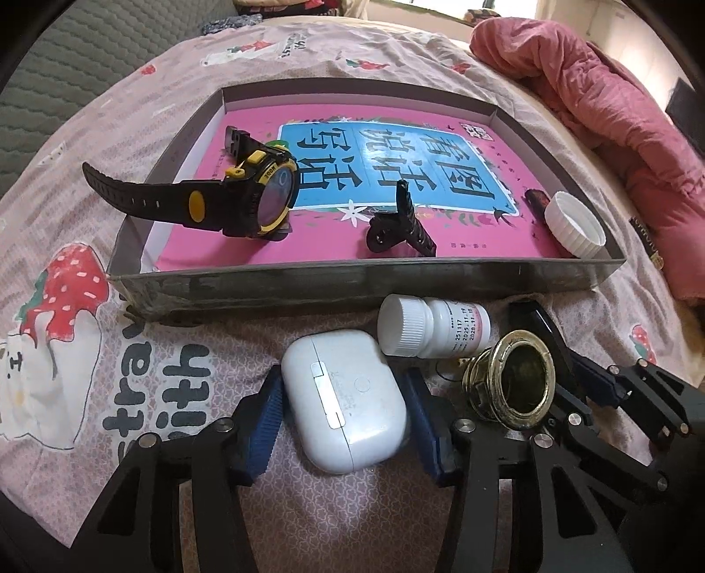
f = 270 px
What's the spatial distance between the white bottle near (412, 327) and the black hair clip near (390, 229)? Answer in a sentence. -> The white bottle near (412, 327) and the black hair clip near (390, 229) sit about 4.7 centimetres from each other.
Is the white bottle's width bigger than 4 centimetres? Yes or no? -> no
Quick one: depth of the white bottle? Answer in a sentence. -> Relative to the camera, the white bottle sits at a depth of 10.1 centimetres.
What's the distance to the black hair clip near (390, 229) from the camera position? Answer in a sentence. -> The picture puts the black hair clip near (390, 229) at a depth of 12.0 centimetres.
